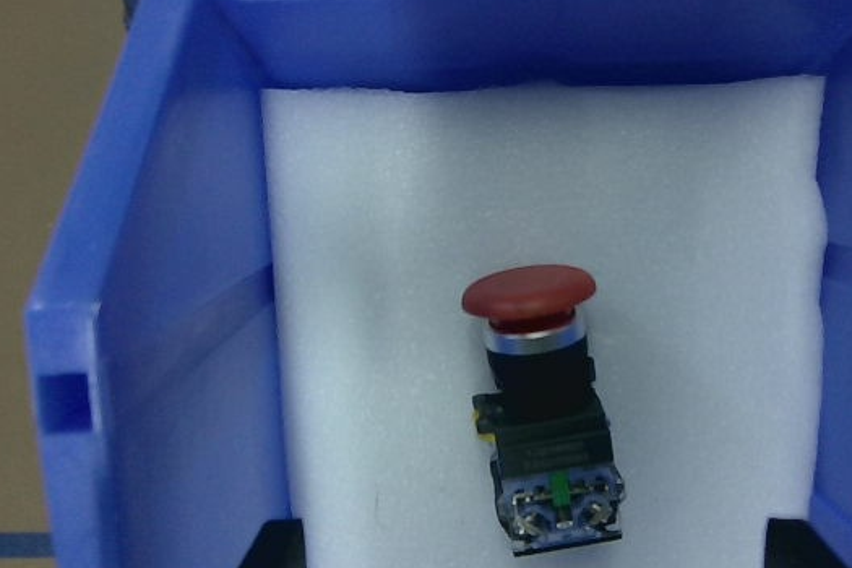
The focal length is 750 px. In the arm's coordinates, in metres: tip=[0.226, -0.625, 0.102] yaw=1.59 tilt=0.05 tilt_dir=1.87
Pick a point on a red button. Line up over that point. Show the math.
Red button: pixel (536, 406)
Spot straight below the gripper: (520, 450)
Gap right in the image ≈ 0.005 m
Gap up in the image ≈ 0.012 m
Image right, in the arm's axes = (cos(yaw), sin(yaw)) = (cos(1.59), sin(1.59)) = (-0.019, 1.000)
Image up, in the arm's axes = (-sin(yaw), cos(yaw)) = (-1.000, -0.019)
Move = gap right × image right + gap up × image up = 0.005 × (-0.019, 1.000) + 0.012 × (-1.000, -0.019) = (-0.012, 0.005) m
Target = tip + move = (0.226, -0.625) + (-0.012, 0.005) = (0.214, -0.620) m
Distance to move = √((-0.012)² + 0.005²) = 0.013 m
Lined up already (within 0.02 m)? 0.013 < 0.02, so yes
